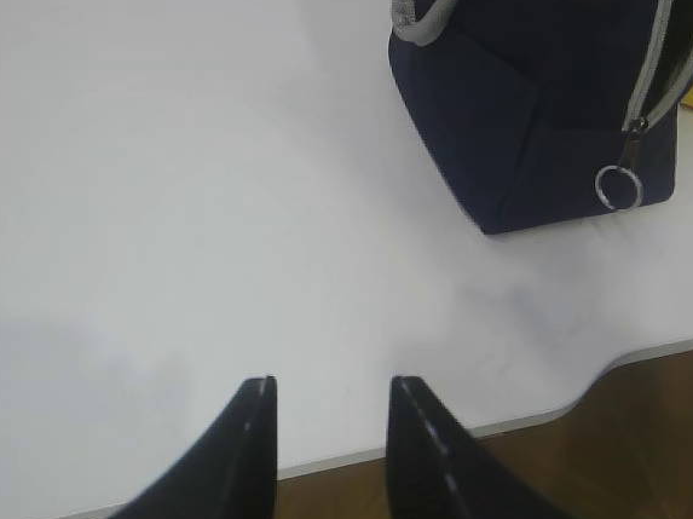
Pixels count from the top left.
Q1. fingers -> the bag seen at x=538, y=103: lateral, vertical, depth? Give it in inches. Return JSON. Use signs: + is right and up and forward.
A1. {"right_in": 4.5, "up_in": 1.6, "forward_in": 9.3}

